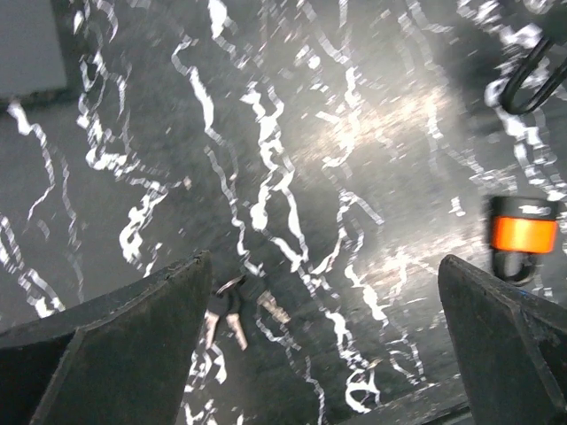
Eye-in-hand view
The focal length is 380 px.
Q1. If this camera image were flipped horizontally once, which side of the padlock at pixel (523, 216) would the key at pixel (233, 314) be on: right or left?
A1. right

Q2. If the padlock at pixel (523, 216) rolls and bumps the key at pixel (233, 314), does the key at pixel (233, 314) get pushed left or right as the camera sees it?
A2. left

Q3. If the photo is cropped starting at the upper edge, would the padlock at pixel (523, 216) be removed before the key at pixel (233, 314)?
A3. yes

